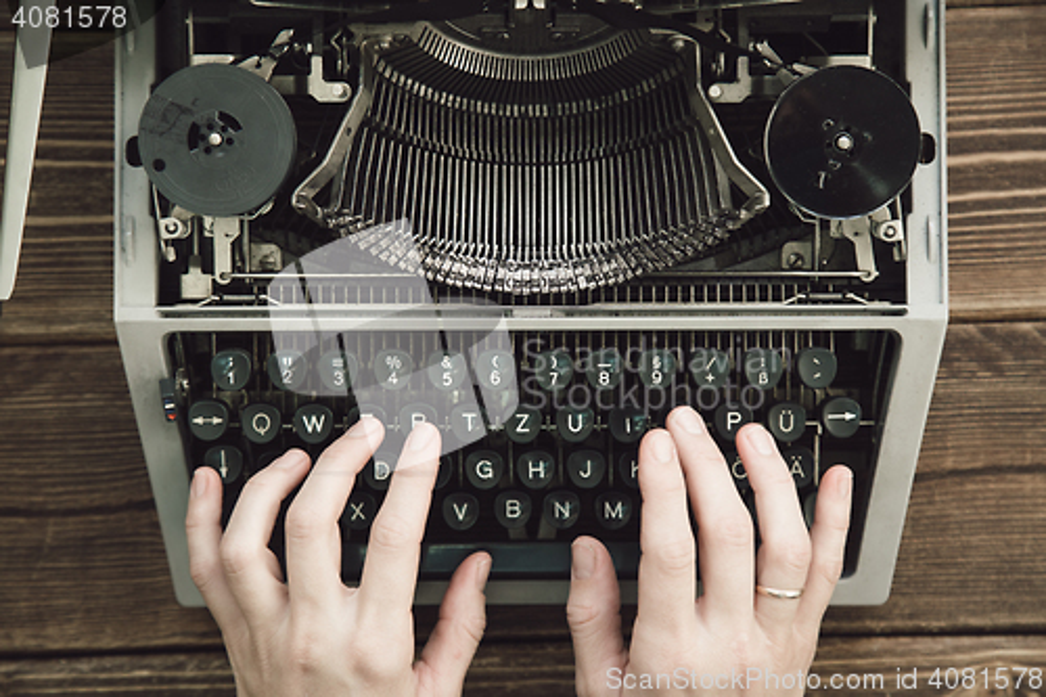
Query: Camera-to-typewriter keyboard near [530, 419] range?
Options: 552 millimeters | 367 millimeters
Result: 367 millimeters
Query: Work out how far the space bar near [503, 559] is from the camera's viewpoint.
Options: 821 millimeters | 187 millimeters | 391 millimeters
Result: 391 millimeters
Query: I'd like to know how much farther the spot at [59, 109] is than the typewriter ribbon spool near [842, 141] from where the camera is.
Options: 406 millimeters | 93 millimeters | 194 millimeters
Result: 93 millimeters
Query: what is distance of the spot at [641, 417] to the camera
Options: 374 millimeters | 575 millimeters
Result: 374 millimeters
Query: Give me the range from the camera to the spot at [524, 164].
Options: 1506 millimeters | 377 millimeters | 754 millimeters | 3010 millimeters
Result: 377 millimeters
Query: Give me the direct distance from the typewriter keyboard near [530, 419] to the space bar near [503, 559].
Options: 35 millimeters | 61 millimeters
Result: 61 millimeters
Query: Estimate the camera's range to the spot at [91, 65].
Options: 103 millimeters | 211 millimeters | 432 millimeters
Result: 432 millimeters
